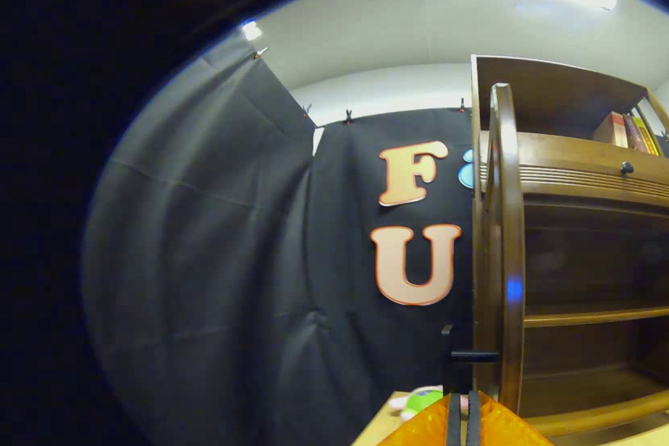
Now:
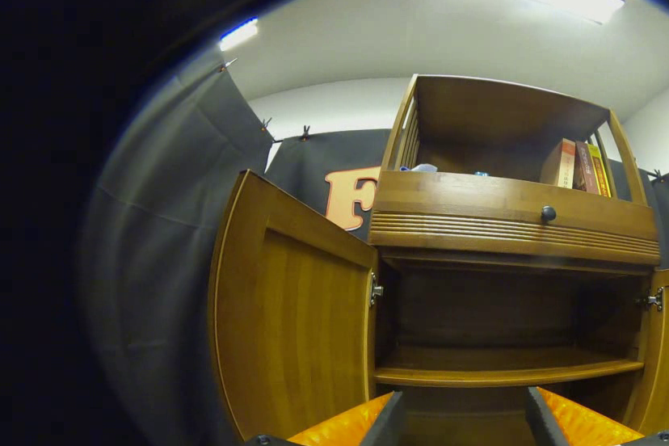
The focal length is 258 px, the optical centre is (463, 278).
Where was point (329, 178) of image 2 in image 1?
[384, 155]
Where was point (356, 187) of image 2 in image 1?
[414, 162]
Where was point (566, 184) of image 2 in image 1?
[623, 149]
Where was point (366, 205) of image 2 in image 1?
[427, 177]
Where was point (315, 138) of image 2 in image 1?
[359, 121]
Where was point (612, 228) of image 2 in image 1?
out of view
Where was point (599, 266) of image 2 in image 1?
[668, 214]
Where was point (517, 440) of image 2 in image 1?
[597, 395]
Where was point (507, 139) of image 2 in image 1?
[557, 112]
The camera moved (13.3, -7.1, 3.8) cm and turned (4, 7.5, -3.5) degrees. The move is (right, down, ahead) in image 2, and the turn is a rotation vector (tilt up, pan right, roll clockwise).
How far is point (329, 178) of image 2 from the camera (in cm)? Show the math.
In image 1: (384, 155)
Lens distortion: too large to triangulate
Depth ≈ 87.5 cm
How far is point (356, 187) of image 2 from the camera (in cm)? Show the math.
In image 1: (414, 162)
Lens distortion: too large to triangulate
Depth ≈ 87.5 cm
